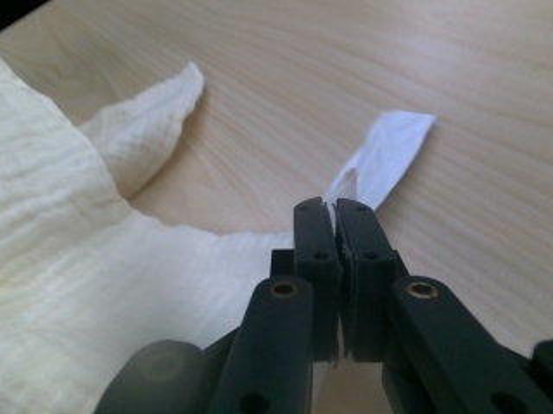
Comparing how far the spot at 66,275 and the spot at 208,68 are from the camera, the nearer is the spot at 66,275.
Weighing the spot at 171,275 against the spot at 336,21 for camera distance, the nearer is the spot at 171,275.
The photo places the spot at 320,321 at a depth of 7.8 cm.
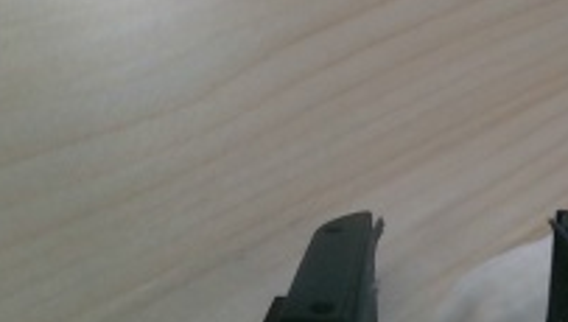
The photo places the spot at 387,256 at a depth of 12.9 cm.
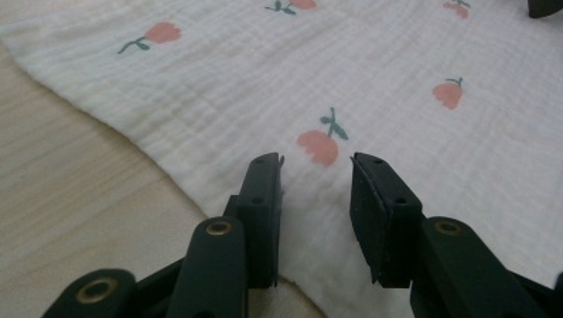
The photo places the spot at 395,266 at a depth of 7.4 cm.
